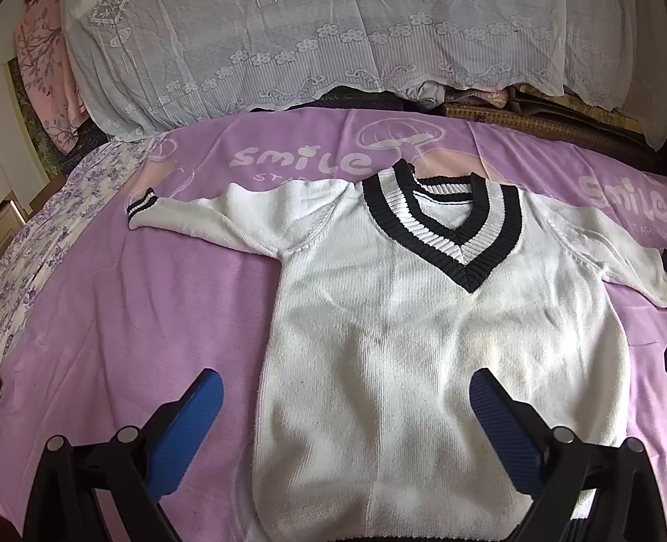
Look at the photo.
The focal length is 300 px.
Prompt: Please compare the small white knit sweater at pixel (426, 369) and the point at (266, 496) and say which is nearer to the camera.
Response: the point at (266, 496)

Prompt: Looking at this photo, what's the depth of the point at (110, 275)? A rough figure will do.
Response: 32 cm

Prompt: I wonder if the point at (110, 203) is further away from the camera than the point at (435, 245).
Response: yes

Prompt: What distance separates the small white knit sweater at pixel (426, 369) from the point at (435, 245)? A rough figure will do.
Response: 14 cm

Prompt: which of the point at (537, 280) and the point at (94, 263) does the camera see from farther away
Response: the point at (94, 263)

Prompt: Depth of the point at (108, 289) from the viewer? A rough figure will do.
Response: 30 cm

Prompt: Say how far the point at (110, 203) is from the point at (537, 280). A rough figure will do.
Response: 73 cm

